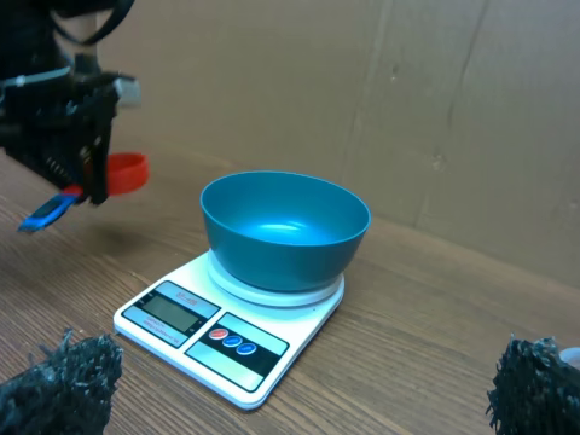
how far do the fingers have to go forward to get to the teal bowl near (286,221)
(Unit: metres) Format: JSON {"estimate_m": 0.351}
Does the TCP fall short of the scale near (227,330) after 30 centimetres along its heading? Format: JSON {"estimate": false}
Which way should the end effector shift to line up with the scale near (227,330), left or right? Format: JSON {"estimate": "left"}
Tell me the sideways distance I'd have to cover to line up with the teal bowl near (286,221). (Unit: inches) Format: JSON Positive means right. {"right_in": -1.3}
